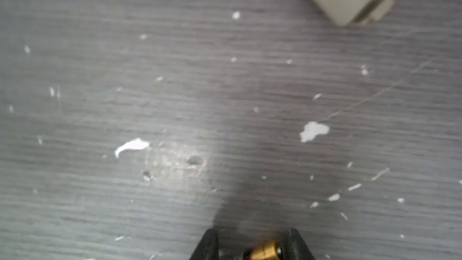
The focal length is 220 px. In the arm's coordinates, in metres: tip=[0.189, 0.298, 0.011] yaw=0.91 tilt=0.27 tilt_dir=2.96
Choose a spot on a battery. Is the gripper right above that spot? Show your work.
Battery: at (267, 259)
Going straight down, the gripper lands at: (250, 235)
Offset right in the image ≈ 0.008 m
Offset up in the image ≈ -0.005 m
Image right, in the arm's axes = (cos(yaw), sin(yaw)) = (cos(0.91), sin(0.91)) = (0.614, 0.790)
Image up, in the arm's axes = (-sin(yaw), cos(yaw)) = (-0.790, 0.614)
Move = offset right * image right + offset up * image up = 0.008 * (0.614, 0.790) + (-0.005) * (-0.790, 0.614) = (0.009, 0.003) m
Target = tip + move = (0.189, 0.298) + (0.009, 0.003) = (0.198, 0.301) m
Length of the move = sqrt(0.009^2 + 0.003^2) = 0.009 m
Lined up (within 0.02 m)? 0.009 < 0.02, so yes
